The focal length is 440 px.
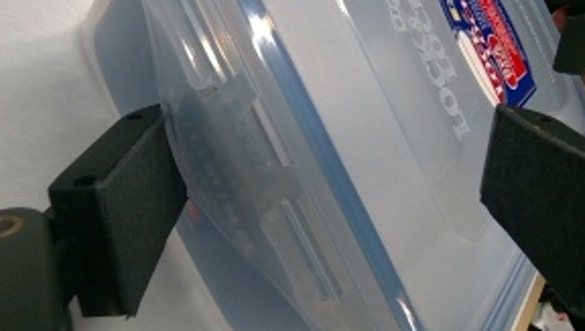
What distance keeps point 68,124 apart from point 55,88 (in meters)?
0.010

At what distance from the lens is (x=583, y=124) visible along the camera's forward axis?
0.182 m

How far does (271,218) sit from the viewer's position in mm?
76

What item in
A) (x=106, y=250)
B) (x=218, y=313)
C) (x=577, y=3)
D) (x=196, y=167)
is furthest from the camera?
(x=577, y=3)

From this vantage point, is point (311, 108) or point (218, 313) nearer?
point (311, 108)

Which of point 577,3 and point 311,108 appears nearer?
point 311,108

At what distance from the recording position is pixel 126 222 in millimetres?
69

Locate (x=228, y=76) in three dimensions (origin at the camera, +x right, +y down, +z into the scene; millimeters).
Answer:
(-10, -14, 71)

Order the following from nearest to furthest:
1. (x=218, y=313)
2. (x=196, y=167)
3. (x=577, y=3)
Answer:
1. (x=196, y=167)
2. (x=218, y=313)
3. (x=577, y=3)

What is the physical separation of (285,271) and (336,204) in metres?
0.016

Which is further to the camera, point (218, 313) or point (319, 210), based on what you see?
point (218, 313)

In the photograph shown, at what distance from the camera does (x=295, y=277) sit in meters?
0.077

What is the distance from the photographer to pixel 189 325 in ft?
0.405

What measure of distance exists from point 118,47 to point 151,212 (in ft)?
0.160

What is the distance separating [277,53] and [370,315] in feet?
0.149

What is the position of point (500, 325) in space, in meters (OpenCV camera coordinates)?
(0.045, 0.034, 0.095)

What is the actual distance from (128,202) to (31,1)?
8.4 centimetres

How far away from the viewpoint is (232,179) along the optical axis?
7.8 centimetres

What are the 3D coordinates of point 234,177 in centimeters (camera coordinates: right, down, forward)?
(-1.0, 0.2, 7.8)

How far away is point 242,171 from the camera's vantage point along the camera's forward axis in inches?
2.99

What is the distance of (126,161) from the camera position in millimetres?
71

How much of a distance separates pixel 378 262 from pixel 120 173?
43 mm

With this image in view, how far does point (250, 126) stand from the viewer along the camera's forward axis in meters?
0.072
